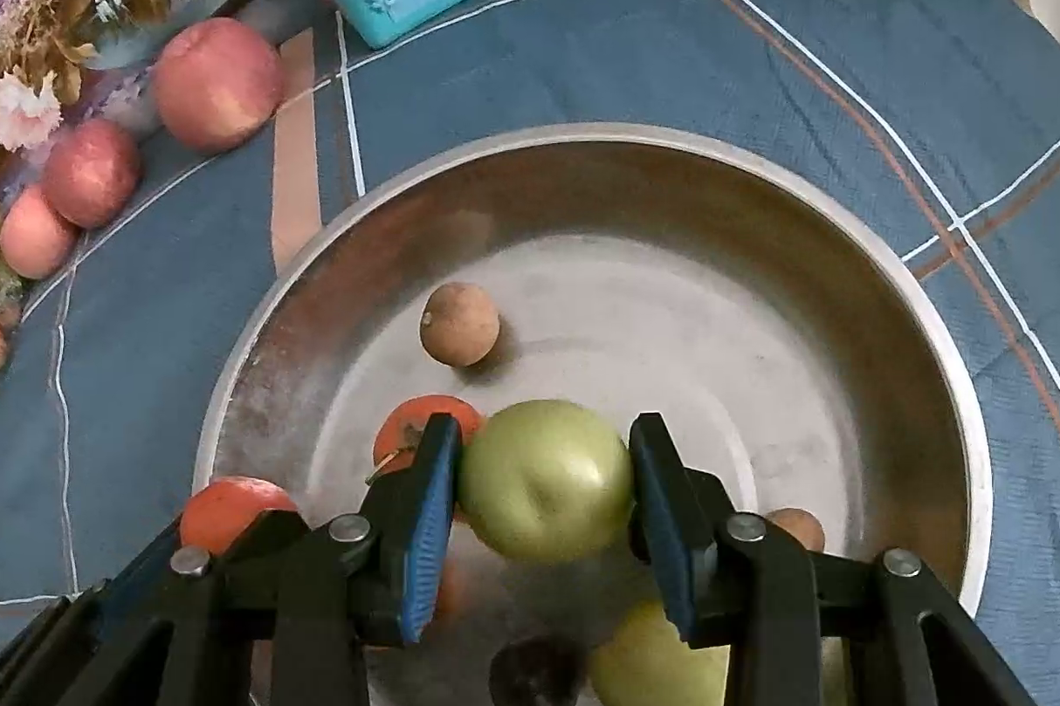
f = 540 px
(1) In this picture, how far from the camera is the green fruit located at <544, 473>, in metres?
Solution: 0.094 m.
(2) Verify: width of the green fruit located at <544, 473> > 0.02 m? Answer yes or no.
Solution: Yes.
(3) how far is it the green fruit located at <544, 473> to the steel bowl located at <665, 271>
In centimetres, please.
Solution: 9.0 cm.
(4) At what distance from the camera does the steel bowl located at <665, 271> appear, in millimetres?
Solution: 166 mm.
